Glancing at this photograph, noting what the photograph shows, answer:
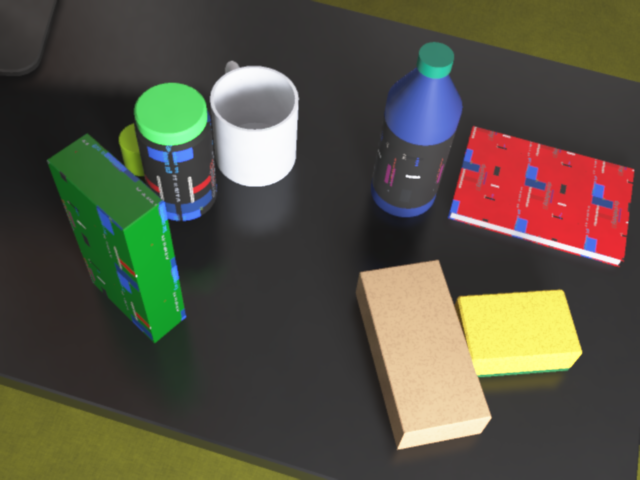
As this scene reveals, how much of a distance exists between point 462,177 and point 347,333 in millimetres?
218

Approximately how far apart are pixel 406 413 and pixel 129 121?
44.2 centimetres

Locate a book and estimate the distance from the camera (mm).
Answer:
(544,196), 835 mm

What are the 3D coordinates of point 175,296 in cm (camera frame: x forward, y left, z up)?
(70.4, 12.8, -5.0)

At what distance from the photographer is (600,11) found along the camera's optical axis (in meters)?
2.057

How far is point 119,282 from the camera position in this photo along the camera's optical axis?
26.85 inches

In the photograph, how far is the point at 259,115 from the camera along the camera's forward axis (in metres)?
0.865

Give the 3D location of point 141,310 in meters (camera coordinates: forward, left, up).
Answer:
(0.688, 0.154, -0.061)

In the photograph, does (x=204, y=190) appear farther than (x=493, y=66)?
No

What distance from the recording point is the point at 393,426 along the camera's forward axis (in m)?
0.695

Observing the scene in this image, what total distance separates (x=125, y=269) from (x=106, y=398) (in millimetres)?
137

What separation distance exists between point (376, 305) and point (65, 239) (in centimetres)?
31.5

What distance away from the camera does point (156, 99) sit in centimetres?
71.3

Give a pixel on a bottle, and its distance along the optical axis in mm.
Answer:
(416, 134), 715 mm

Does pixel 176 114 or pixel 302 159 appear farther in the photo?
pixel 302 159

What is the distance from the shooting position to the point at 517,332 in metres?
0.718

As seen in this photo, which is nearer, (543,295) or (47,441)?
(543,295)

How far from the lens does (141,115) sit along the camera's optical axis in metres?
0.702

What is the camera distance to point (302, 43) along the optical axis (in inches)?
37.41
